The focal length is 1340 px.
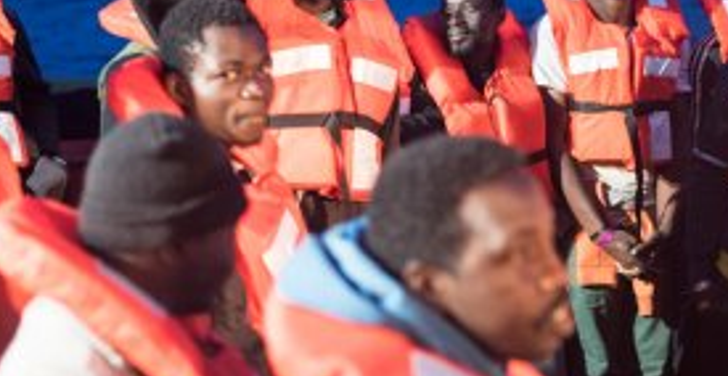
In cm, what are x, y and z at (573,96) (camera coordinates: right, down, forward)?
(61, -27, 397)

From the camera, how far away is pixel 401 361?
1.44 m

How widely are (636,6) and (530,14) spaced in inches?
569

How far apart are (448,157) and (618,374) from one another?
261cm

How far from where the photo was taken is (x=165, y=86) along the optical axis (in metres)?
2.59

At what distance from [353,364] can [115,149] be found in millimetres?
499

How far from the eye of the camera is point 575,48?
3967 mm

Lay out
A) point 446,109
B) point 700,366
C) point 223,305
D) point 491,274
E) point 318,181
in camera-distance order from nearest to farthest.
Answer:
point 491,274, point 223,305, point 318,181, point 446,109, point 700,366

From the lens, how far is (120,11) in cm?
328

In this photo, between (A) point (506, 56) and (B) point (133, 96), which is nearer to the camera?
(B) point (133, 96)

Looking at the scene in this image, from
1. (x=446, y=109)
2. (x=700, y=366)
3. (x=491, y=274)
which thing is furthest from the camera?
(x=700, y=366)

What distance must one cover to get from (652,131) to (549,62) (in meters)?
0.37

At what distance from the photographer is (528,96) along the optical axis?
3.72m

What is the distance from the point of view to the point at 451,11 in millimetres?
3825

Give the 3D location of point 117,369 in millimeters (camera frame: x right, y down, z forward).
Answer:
(-296, 218, 1607)

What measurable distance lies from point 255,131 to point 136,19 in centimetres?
77

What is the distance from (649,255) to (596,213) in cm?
23

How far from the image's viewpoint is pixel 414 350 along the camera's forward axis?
1467 millimetres

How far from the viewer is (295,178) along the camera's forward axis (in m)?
3.03

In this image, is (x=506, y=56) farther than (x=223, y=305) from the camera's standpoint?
Yes

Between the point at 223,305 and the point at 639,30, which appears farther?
the point at 639,30

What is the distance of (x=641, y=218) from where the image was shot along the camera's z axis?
3993mm

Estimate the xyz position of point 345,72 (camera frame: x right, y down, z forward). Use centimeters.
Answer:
(-4, -27, 312)
